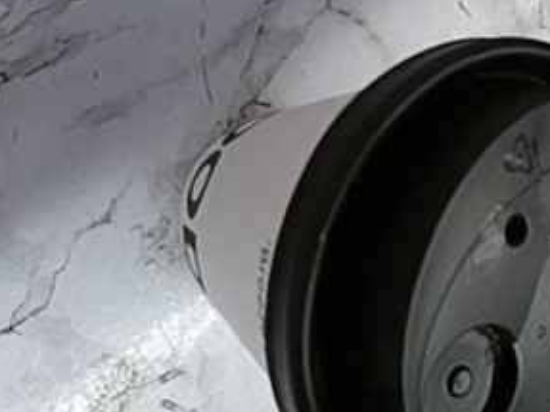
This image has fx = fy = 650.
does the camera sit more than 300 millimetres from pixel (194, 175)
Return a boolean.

false

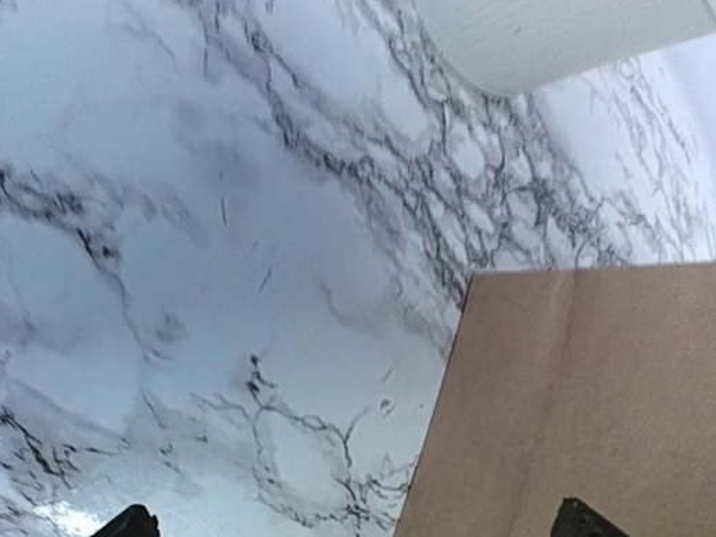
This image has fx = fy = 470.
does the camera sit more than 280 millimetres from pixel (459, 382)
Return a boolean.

false

